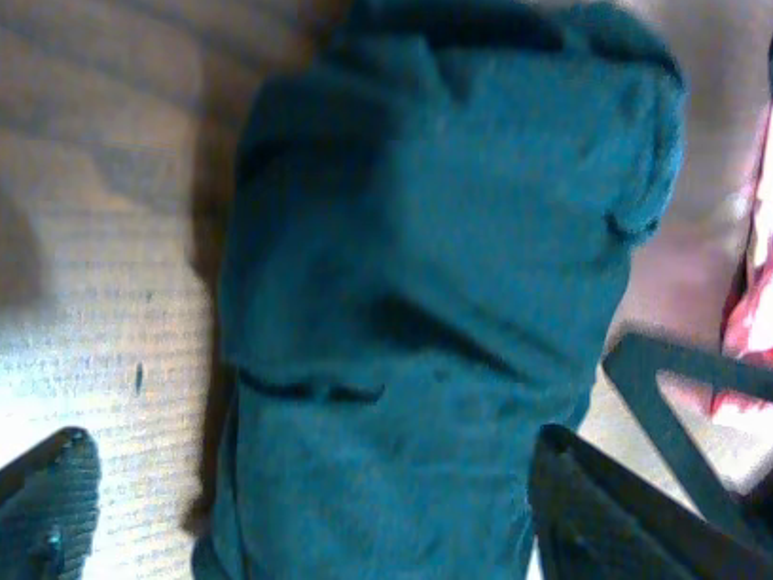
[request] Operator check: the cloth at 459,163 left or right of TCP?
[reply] right
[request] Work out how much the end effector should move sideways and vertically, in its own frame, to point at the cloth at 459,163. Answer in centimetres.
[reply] right 3.6 centimeters, up 2.6 centimeters
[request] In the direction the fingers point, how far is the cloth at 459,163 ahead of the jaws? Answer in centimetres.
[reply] 6.2 centimeters
